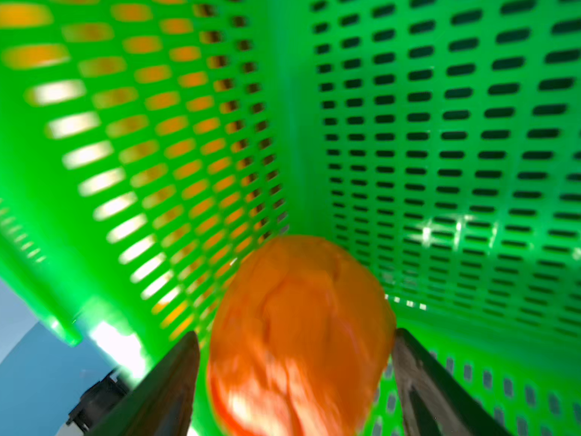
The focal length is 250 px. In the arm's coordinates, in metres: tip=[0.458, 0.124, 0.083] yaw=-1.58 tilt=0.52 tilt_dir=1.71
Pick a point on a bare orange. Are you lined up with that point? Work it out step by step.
Bare orange: pixel (299, 324)
Going straight down, the gripper lands at: (291, 349)
Offset right in the image ≈ 0.002 m
Offset up in the image ≈ 0.011 m
Image right, in the arm's axes = (cos(yaw), sin(yaw)) = (cos(-1.58), sin(-1.58)) = (-0.009, -1.000)
Image up, in the arm's axes = (-sin(yaw), cos(yaw)) = (1.000, -0.009)
Move = offset right * image right + offset up * image up = 0.002 * (-0.009, -1.000) + 0.011 * (1.000, -0.009) = (0.011, -0.002) m
Target = tip + move = (0.458, 0.124) + (0.011, -0.002) = (0.469, 0.122) m
Distance to move = sqrt(0.011^2 + (-0.002)^2) = 0.011 m
Lined up (within 0.02 m)? 0.011 < 0.02, so yes
